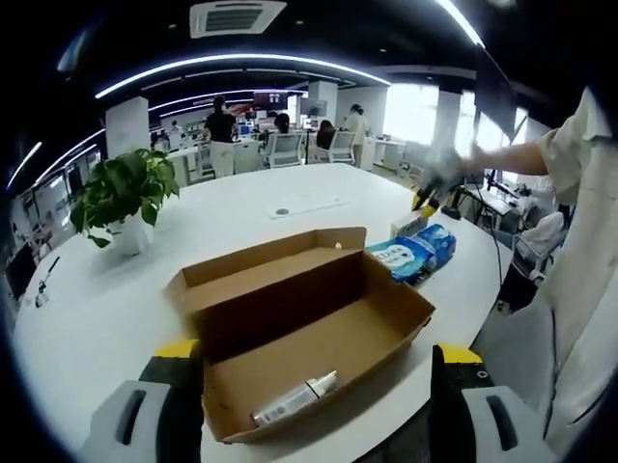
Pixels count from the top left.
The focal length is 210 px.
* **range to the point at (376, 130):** 4.54 m
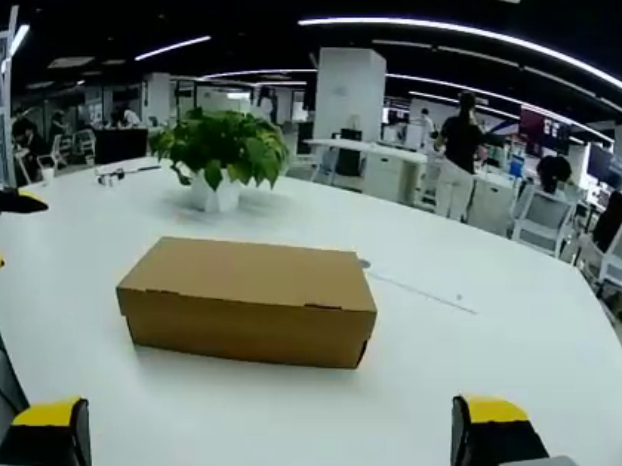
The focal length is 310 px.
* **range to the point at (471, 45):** 3.68 m
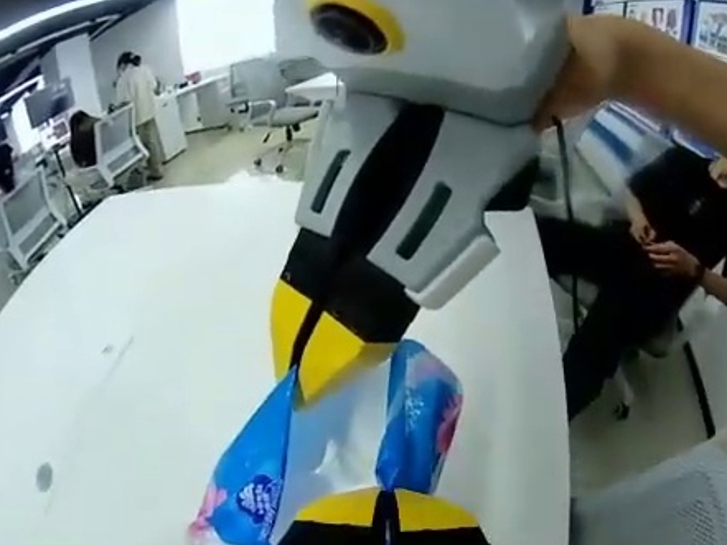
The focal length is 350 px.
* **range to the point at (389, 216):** 0.12 m
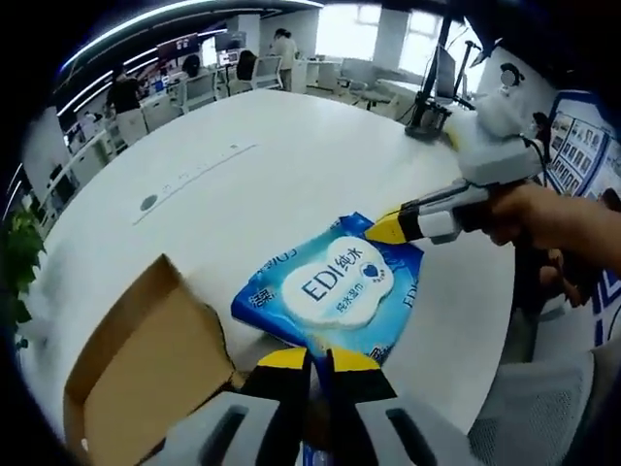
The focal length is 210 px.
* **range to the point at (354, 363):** 0.09 m
